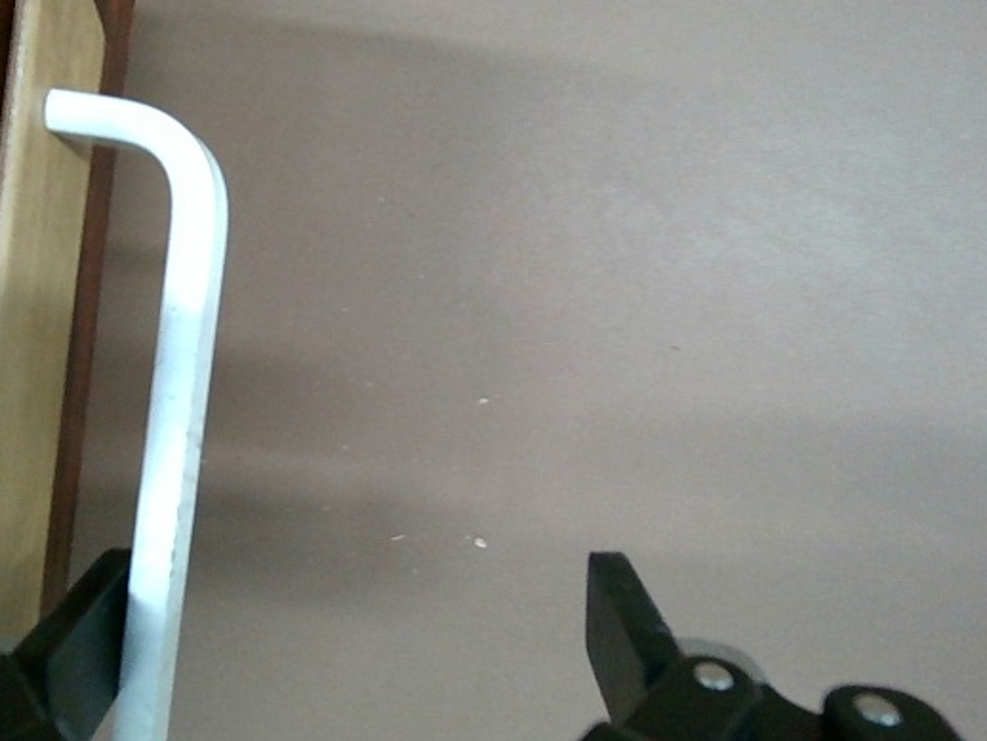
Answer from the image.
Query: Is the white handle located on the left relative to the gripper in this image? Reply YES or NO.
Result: YES.
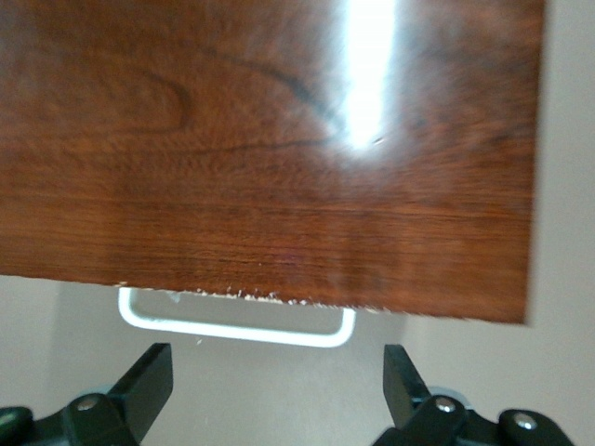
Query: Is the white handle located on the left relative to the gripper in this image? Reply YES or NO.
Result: YES.
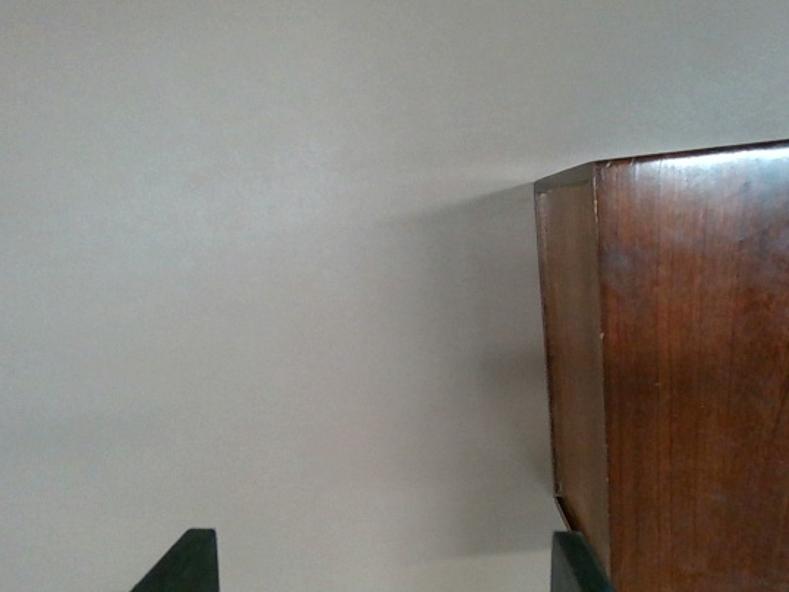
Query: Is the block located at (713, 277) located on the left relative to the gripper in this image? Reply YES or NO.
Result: NO.
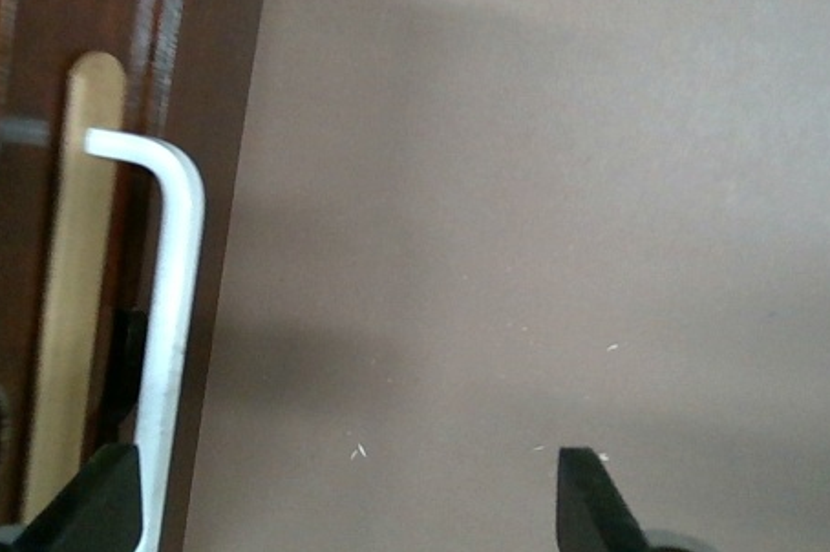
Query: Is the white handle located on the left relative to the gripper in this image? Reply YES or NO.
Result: YES.
